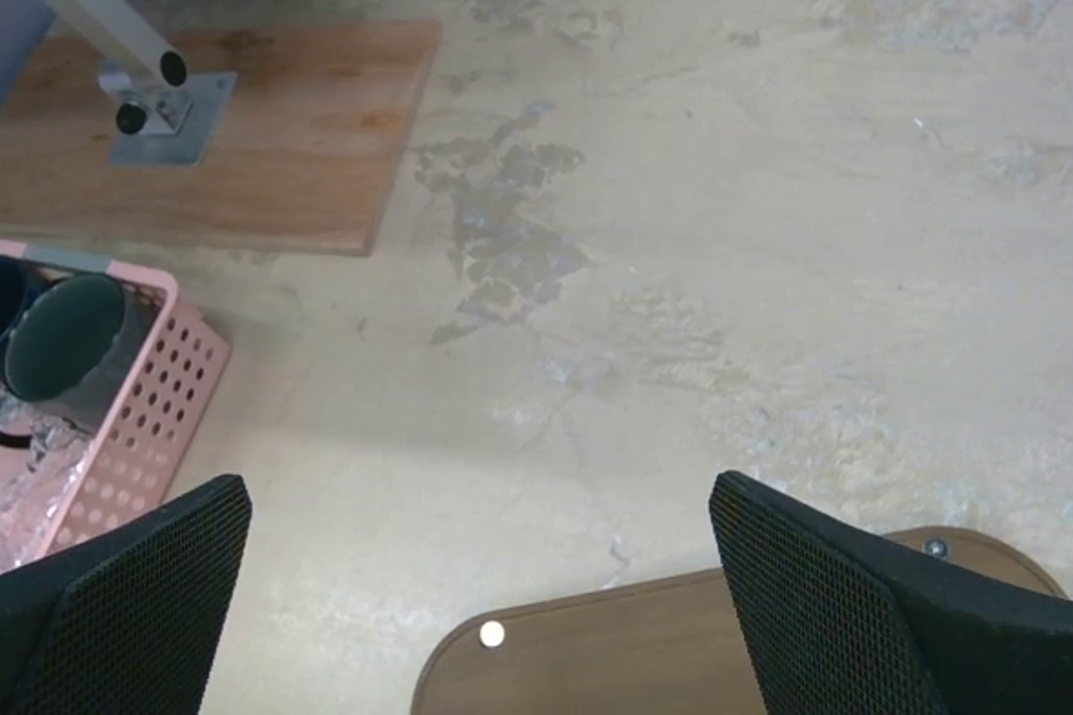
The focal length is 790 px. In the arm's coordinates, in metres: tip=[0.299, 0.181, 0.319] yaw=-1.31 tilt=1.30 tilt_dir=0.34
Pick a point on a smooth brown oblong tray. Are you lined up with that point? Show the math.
Smooth brown oblong tray: pixel (630, 650)
Going straight down, the gripper lands at: (644, 657)
Error right in the image ≈ -0.007 m
Error up in the image ≈ 0.003 m
Image right, in the arm's axes = (cos(yaw), sin(yaw)) = (cos(-1.31), sin(-1.31)) = (0.258, -0.966)
Image up, in the arm's axes = (-sin(yaw), cos(yaw)) = (0.966, 0.258)
Move = error right × image right + error up × image up = -0.007 × (0.258, -0.966) + 0.003 × (0.966, 0.258) = (0.001, 0.008) m
New position = tip + move = (0.299, 0.181) + (0.001, 0.008) = (0.300, 0.189) m
Length of the move = √(0.001² + 0.008²) = 0.008 m
Lined up (within 0.02 m)? 0.008 < 0.02, so yes
